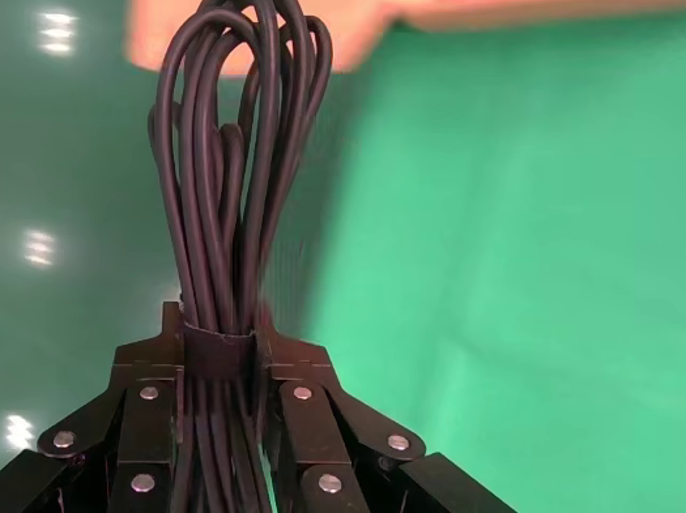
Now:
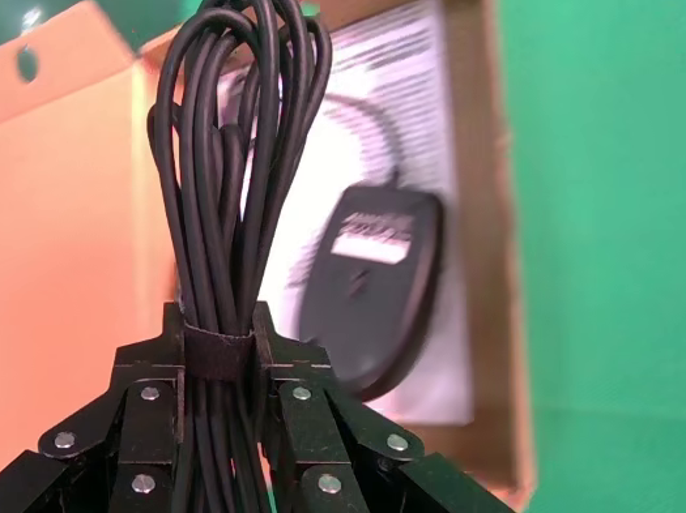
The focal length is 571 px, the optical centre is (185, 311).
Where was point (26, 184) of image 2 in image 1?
out of view
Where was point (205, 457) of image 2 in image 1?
moved
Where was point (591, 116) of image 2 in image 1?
out of view
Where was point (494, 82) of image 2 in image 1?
out of view
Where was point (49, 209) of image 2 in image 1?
out of view
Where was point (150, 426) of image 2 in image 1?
on the gripper
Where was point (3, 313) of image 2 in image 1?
out of view
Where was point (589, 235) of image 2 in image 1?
out of view
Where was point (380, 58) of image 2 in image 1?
out of view
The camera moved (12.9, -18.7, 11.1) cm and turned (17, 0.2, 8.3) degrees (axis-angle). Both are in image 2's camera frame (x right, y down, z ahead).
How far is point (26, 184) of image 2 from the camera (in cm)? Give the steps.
Match in image 1: out of view, so can't triangulate
Estimated depth ≈ 42.9 cm
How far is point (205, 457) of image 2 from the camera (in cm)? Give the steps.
Match in image 1: it moved, so can't triangulate
Estimated depth ≈ 14.9 cm
